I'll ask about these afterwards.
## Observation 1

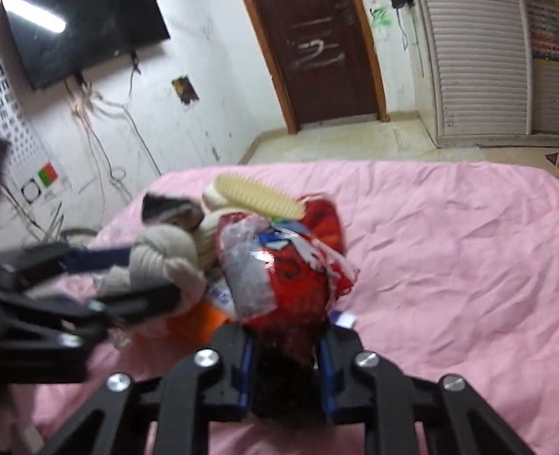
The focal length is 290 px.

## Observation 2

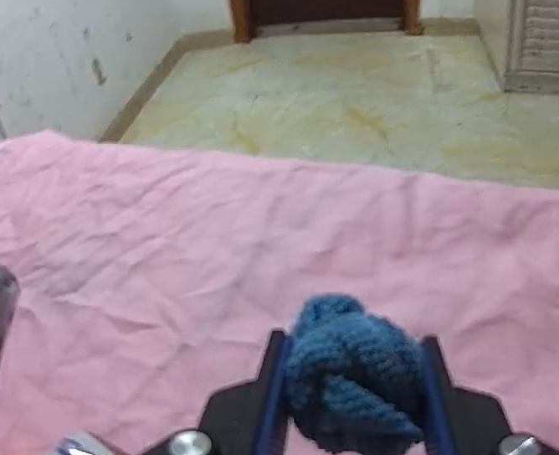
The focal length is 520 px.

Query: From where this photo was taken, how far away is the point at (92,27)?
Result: 1.713 meters
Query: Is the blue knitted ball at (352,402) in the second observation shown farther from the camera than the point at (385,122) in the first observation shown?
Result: no
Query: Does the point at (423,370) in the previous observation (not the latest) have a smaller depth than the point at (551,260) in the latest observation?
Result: yes
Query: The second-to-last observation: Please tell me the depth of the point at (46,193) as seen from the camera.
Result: 0.784 meters
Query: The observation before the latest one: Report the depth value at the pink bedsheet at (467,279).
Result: 0.157 meters
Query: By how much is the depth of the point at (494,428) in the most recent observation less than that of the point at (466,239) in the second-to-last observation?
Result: 0.096 meters
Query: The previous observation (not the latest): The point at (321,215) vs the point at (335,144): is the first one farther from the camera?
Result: no
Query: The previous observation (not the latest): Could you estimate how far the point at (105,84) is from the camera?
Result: 1.023 meters
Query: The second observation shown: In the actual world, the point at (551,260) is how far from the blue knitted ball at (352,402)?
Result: 0.159 meters
